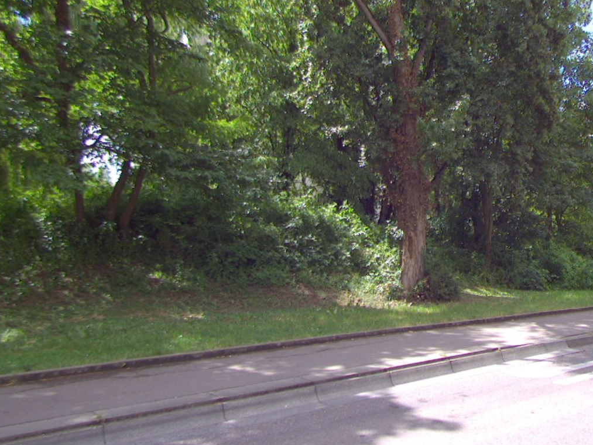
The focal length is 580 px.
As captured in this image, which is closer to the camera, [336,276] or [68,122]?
[68,122]

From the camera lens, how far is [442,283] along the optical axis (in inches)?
515

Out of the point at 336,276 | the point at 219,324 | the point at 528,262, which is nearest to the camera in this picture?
the point at 219,324

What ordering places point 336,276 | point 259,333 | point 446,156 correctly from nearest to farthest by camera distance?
point 259,333
point 446,156
point 336,276

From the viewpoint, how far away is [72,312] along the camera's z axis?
34.9 ft

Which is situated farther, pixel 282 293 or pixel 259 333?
pixel 282 293

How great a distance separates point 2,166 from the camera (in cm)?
2396

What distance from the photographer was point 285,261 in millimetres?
14487

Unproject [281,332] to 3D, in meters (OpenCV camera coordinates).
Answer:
(-0.20, 1.53, 8.42)

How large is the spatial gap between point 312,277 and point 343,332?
5.42m

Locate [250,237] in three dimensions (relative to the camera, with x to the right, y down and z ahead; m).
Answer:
(-1.09, 0.35, 14.45)

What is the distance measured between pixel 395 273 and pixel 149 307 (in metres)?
5.77

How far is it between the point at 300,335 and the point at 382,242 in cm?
969

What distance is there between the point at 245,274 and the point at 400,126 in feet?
15.3

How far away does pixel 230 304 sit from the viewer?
1197 centimetres

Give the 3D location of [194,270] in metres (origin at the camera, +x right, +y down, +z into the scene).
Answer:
(-2.21, 1.02, 13.35)

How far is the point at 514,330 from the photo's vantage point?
8923 millimetres

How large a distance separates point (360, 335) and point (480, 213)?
1405cm

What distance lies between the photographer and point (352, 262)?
48.2 ft

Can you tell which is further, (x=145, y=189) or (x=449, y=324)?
(x=145, y=189)

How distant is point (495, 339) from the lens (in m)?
8.00

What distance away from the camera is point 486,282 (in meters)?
17.5

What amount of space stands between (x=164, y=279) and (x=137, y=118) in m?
3.53
